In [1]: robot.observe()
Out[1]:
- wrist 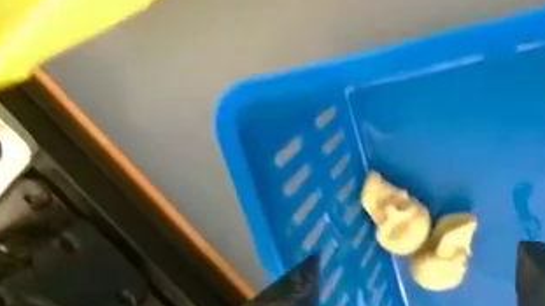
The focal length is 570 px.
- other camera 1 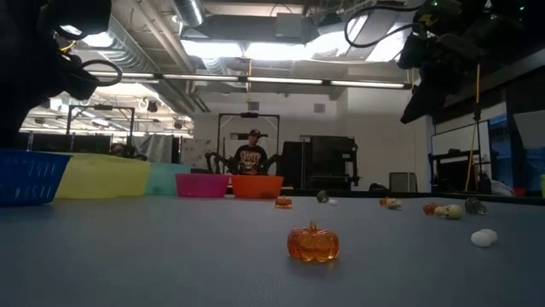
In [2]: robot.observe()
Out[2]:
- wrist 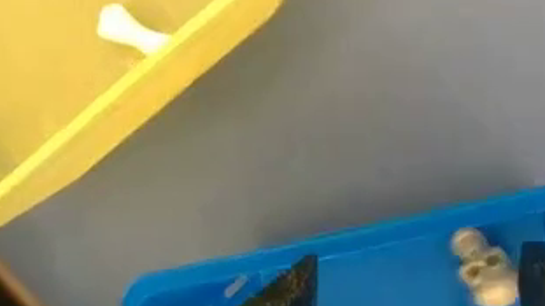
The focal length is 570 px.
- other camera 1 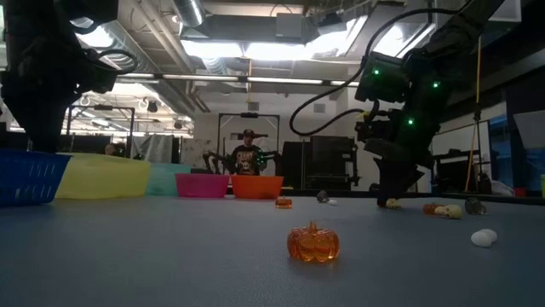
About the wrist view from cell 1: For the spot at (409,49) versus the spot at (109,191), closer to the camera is the spot at (409,49).
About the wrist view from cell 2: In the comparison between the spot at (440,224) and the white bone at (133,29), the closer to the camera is the spot at (440,224).
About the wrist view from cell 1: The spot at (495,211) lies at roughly 0.154 meters from the camera.
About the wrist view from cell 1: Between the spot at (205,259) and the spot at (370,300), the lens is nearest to the spot at (370,300).
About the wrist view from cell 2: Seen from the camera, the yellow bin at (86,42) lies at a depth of 0.178 meters.
